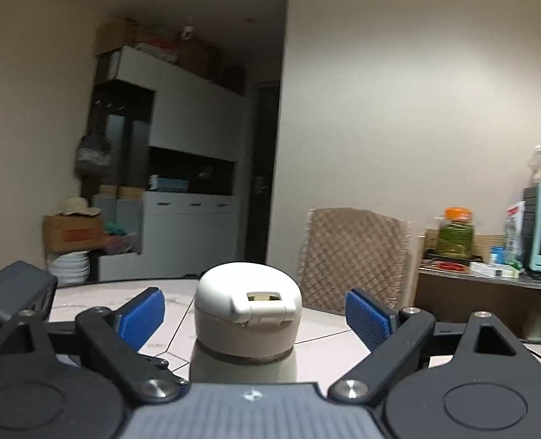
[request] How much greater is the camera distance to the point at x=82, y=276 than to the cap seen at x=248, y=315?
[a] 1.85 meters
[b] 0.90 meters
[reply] a
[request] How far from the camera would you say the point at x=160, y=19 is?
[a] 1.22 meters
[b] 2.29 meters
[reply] b
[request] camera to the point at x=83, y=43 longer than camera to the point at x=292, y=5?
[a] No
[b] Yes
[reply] b
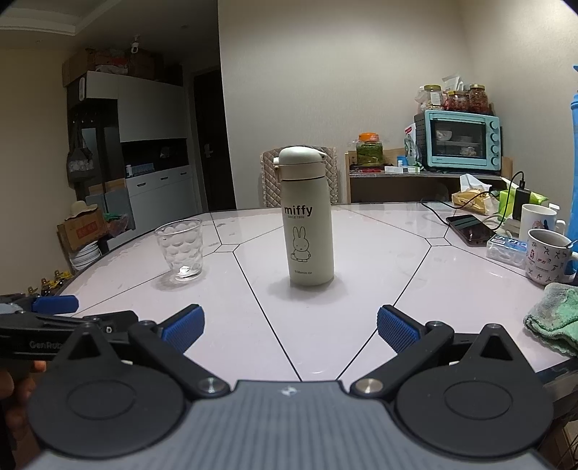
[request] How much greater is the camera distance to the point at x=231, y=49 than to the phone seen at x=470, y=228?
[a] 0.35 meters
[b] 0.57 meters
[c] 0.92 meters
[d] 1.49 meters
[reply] c
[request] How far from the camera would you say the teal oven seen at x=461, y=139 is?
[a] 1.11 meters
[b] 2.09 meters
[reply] a
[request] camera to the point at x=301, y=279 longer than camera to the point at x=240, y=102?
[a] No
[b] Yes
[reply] a
